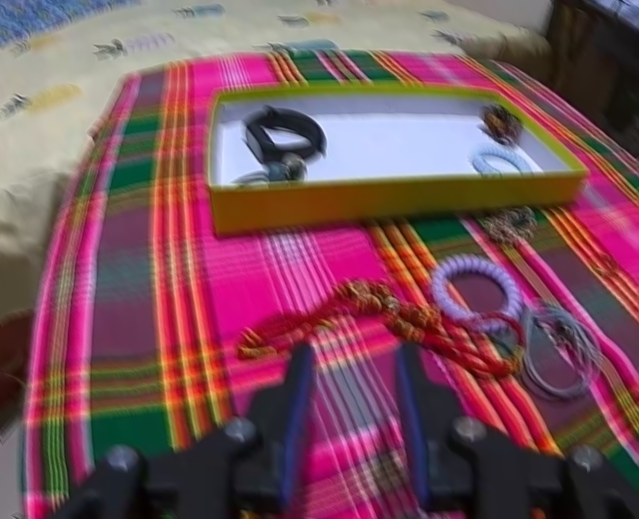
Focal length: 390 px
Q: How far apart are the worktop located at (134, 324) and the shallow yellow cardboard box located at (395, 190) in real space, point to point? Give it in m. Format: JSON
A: {"answer_m": 0.161}
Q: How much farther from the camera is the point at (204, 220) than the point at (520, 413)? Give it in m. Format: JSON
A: {"answer_m": 0.083}
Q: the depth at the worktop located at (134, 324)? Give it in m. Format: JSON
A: {"answer_m": 0.179}
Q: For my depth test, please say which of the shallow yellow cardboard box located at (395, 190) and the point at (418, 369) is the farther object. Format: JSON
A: {"answer": "shallow yellow cardboard box located at (395, 190)"}
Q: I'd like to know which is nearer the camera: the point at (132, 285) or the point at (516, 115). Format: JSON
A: {"answer": "point at (132, 285)"}
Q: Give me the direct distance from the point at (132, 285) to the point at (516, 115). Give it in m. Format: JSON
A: {"answer_m": 0.350}
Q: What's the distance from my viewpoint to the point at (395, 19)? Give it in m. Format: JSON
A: {"answer_m": 1.032}
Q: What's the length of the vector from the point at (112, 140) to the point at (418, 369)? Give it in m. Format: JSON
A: {"answer_m": 0.315}
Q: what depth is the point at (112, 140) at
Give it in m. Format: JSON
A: {"answer_m": 0.298}
